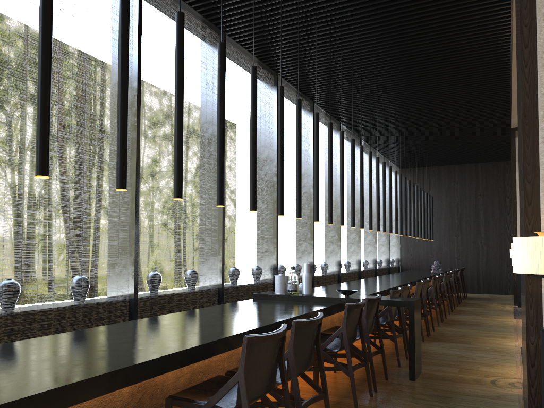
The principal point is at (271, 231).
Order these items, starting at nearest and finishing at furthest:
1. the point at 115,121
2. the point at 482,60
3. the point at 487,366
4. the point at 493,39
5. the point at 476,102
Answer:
the point at 115,121, the point at 487,366, the point at 493,39, the point at 482,60, the point at 476,102

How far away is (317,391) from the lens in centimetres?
317

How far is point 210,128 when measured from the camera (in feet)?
19.2

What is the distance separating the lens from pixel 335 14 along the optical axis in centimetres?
540

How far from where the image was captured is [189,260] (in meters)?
26.6

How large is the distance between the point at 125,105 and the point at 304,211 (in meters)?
5.73

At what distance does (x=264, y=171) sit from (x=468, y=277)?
9.51 meters

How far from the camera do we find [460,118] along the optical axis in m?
9.49

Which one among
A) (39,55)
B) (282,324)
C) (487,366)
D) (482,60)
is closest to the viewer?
(39,55)

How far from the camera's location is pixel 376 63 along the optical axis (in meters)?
6.74

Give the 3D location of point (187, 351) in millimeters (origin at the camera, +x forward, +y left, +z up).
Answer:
(2569, 460, -656)

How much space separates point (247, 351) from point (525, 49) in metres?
2.62

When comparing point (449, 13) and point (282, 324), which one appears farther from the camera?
point (449, 13)

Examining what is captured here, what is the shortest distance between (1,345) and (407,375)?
11.9 feet

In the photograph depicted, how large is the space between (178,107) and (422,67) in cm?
503

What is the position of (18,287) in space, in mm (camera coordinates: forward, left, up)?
(3444, 1858, -405)

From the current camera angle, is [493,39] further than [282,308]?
Yes

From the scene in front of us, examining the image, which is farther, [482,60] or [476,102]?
[476,102]

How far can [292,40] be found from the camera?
19.7ft

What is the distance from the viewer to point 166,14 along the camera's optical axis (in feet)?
17.6

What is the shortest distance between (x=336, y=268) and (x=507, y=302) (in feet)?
16.3

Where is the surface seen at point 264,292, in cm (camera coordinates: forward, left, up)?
(547, 8, -71)

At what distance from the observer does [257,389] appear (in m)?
2.44
